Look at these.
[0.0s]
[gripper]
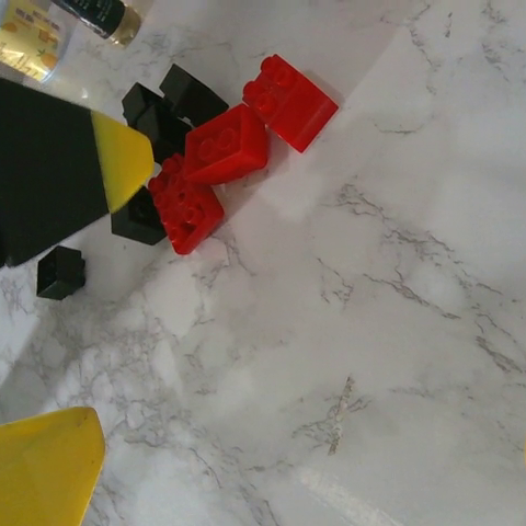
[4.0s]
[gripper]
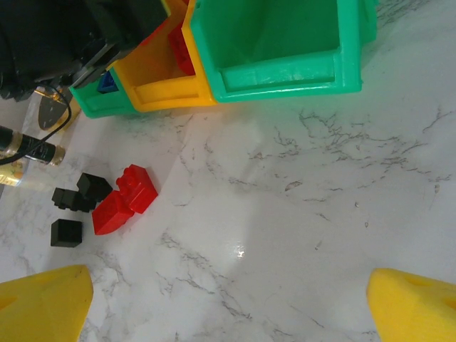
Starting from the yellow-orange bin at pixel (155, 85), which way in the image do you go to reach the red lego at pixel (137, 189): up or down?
Down.
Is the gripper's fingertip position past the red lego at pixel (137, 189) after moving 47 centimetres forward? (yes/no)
Yes.
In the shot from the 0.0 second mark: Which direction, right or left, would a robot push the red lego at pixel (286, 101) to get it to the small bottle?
Left.
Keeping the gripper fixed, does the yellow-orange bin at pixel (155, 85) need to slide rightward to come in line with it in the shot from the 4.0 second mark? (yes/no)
Yes.
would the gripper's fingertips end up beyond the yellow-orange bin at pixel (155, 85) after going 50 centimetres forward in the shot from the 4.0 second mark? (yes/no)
Yes.
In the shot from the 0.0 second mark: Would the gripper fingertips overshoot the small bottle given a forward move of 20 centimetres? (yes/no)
No.
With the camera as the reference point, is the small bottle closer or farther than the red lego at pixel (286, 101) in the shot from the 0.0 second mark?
Farther.
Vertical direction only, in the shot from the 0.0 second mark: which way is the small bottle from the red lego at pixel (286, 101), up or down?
Up.
